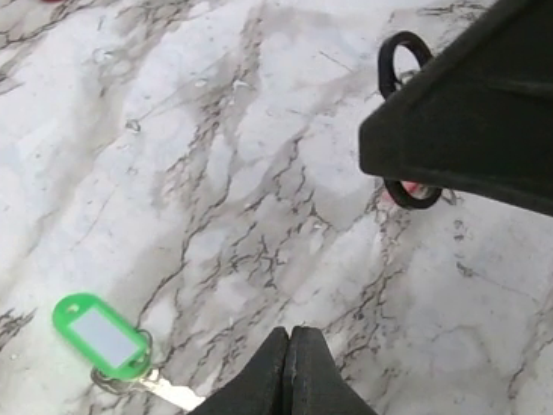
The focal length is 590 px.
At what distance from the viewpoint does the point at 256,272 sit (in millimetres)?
276

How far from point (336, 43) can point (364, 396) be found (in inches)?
7.39

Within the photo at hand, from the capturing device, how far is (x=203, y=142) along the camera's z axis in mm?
303

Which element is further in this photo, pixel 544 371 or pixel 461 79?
pixel 544 371

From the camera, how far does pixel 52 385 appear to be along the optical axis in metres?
0.254

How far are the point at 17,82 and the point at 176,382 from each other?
0.569 feet

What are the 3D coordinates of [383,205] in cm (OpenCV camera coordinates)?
(5.3, 0.0, 29.1)

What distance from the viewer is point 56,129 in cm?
30.4

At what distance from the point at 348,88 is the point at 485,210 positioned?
0.315ft

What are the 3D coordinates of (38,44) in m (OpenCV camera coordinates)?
(-0.122, -0.083, 0.324)

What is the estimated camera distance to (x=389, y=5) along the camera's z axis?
34.0 cm

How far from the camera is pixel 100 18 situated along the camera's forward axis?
13.04 inches

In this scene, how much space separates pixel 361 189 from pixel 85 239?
133mm

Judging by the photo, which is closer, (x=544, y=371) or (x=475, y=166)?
(x=475, y=166)

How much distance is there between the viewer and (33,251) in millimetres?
278

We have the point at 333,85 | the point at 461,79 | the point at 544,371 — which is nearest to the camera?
the point at 461,79

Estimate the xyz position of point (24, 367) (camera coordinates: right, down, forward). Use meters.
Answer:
(-0.108, 0.069, 0.257)

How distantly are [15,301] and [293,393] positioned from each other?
0.209 meters

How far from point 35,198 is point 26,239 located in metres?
0.021

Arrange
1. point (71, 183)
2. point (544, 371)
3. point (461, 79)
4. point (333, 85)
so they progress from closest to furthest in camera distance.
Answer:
1. point (461, 79)
2. point (544, 371)
3. point (71, 183)
4. point (333, 85)

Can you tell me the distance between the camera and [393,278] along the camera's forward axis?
0.905 feet

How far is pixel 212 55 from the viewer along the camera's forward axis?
12.74 inches
